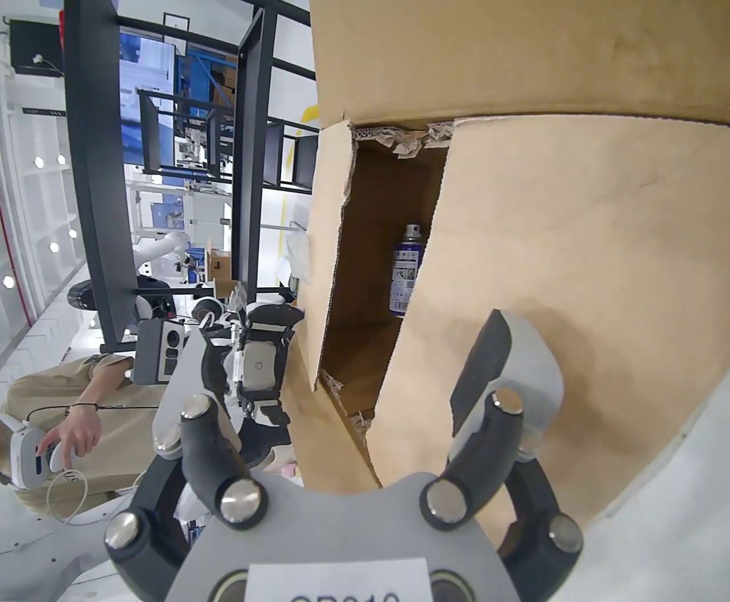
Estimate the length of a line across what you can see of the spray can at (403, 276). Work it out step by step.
Real size ~ 11.7 cm
Edges: (396, 315), (413, 224)
Apparent size = sqrt((413 - 396)**2 + (315 - 224)**2) = 93 px
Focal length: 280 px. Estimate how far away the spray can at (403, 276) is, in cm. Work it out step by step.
Distance from the camera = focal length * real size / apparent size = 280 * 11.7 / 93 = 35.2 cm
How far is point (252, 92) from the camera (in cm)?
72.7
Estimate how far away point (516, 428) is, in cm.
6.9
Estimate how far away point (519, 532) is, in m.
0.071
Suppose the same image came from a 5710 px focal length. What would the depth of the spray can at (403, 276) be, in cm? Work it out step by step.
Distance from the camera = focal length * real size / apparent size = 5710 * 11.7 / 93 = 718.4 cm
